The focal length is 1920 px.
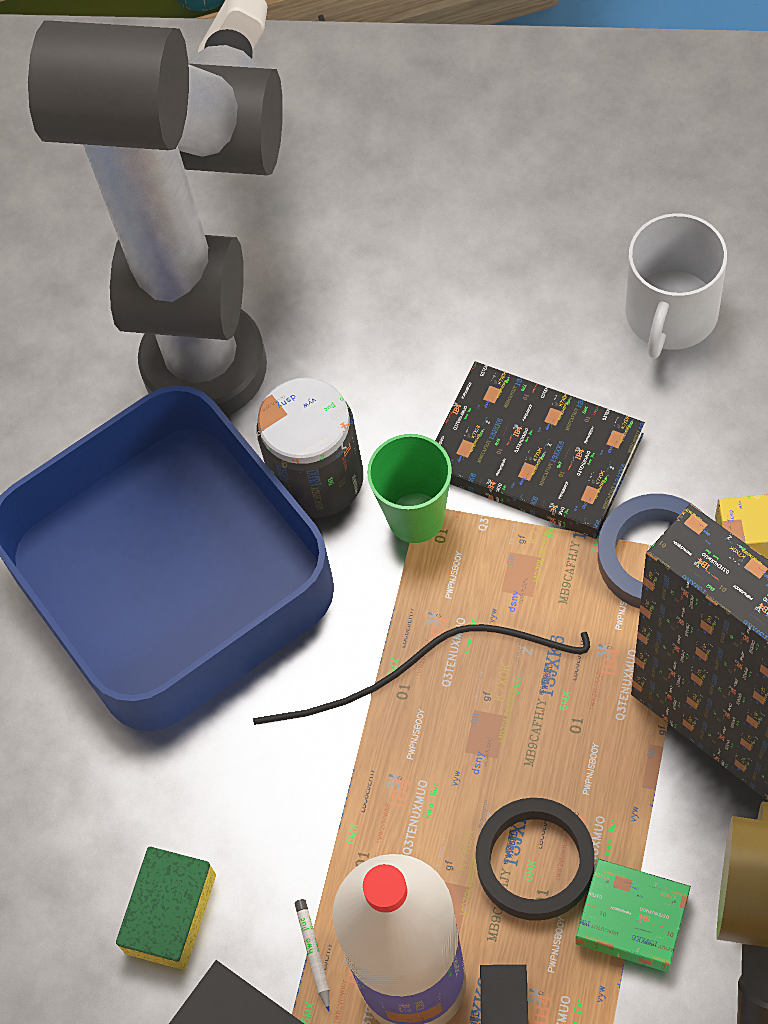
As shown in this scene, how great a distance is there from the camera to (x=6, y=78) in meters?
2.05

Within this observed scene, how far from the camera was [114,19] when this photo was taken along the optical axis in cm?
207.5

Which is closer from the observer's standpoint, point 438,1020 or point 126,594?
point 438,1020

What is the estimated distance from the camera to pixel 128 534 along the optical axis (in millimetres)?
1800

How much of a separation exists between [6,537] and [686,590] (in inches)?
26.45

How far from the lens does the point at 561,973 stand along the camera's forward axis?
159.4cm

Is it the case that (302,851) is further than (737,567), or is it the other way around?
(302,851)

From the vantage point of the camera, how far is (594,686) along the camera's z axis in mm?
1701

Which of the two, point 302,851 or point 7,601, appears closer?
point 302,851

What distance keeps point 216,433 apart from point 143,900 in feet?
1.50

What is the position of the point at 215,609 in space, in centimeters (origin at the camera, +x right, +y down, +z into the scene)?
(-15.5, 9.0, 176.0)

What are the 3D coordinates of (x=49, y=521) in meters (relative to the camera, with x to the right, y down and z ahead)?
(-0.316, 0.009, 1.813)

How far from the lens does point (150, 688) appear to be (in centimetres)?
173.1

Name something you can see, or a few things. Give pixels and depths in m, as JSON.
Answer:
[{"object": "book", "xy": [538, 448], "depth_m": 1.781}, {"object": "mug", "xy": [675, 268], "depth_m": 1.873}]

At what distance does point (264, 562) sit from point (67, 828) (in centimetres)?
30.0

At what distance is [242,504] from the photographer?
180.4 centimetres

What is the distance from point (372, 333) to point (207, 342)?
18.5 centimetres

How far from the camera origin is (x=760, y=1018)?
126.9cm
